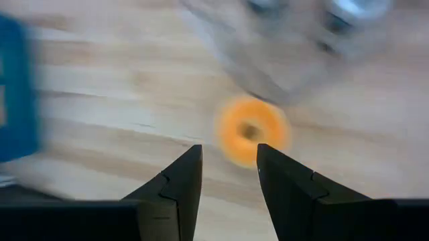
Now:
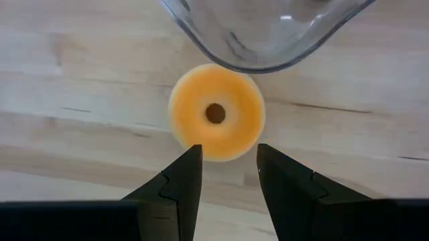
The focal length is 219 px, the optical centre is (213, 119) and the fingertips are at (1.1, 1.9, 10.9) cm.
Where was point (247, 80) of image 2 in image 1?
[276, 109]
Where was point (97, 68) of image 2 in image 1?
[162, 95]
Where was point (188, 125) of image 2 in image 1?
[228, 139]
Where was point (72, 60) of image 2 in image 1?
[146, 89]
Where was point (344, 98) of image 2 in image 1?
[358, 125]
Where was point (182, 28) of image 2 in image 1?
[226, 72]
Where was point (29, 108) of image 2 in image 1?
[108, 121]
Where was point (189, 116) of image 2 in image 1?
[229, 133]
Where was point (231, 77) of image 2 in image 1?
[263, 106]
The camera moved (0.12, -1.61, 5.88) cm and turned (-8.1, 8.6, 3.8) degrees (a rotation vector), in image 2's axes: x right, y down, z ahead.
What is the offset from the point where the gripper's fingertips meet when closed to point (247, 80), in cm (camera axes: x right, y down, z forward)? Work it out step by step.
In image 1: (276, 109)
Lens distortion: small
Without the rotation = (276, 109) rotated by (8.1, -8.6, -3.8) degrees = (241, 75)
Disparity in x = 241 - 247 = -6 px, too small to triangulate
Depth by eye ≈ 17.0 cm
Right of the camera = (x - centre x) · depth / focal length = (247 - 213) · 17.0 / 219 = 2.6 cm
Down from the camera = (y - centre y) · depth / focal length = (80 - 119) · 17.0 / 219 = -3.0 cm
Offset = (right, down, depth) - fingertips = (2.6, -3.0, 17.0) - (1.1, 1.9, 10.9) = (1.5, -4.9, 6.1) cm
Is that point where the fingertips would close? no
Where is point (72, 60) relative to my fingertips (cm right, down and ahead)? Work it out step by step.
In image 1: (146, 89)
Lens distortion: small
Without the rotation = (146, 89) rotated by (8.1, -8.6, -3.8) degrees = (102, 60)
Disparity in x = 102 - 72 = 30 px
Pixels from centre = 102 - 213 = -111 px
Depth = (focal length · move right - pixels from centre · move ahead) / disparity = (219 · 0.12 - (-111) · 5.88) / 30 = (26.28 - (-652.68)) / 30 = 678.96 / 30 = 22.6 cm
Right of the camera ≈ -14.7 cm
Down from the camera ≈ -6.2 cm
Offset = (right, down, depth) - fingertips = (-14.7, -6.2, 22.6) - (1.1, 1.9, 10.9) = (-15.8, -8.1, 11.7) cm
Is that point where the fingertips would close? no
